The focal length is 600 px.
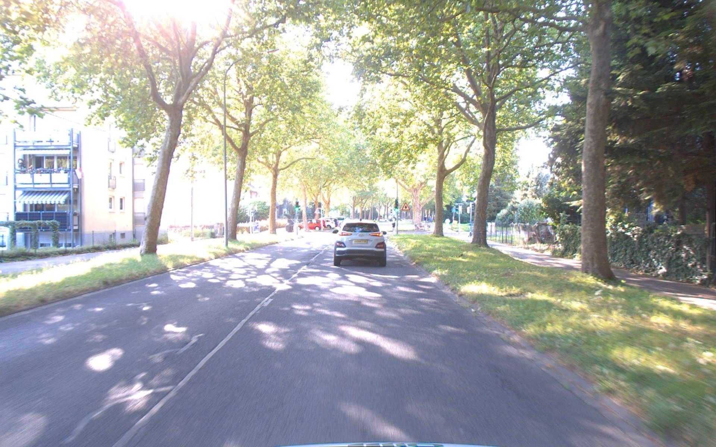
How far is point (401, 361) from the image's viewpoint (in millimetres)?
6750

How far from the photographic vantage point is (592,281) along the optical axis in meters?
13.3

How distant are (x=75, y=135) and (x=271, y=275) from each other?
102 ft

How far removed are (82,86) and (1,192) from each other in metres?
26.4

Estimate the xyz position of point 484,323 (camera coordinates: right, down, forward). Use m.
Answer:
(1.82, 1.49, 9.07)

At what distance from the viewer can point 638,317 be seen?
27.7 ft

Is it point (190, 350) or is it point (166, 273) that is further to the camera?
point (166, 273)

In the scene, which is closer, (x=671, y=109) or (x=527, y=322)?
(x=527, y=322)

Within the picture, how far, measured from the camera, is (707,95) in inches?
587

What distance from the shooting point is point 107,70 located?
18459mm

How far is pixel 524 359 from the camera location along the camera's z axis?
6.73 metres

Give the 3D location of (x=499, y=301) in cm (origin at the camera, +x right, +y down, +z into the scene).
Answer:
(237, 136, 1052)

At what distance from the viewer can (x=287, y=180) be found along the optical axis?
7524 cm

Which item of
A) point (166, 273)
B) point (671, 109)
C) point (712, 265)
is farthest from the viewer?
point (712, 265)

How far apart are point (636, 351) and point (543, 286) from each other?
241 inches

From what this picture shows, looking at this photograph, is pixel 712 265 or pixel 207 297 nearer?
pixel 207 297

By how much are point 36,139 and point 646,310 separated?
137 feet

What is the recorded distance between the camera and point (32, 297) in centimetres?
1066

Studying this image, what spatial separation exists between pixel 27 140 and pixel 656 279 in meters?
39.3

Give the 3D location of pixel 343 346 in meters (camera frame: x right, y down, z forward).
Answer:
(-0.25, 1.49, 7.42)

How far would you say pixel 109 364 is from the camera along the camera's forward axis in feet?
20.8

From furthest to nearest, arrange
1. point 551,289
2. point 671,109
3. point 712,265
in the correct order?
point 712,265
point 671,109
point 551,289

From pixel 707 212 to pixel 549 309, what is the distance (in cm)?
1505
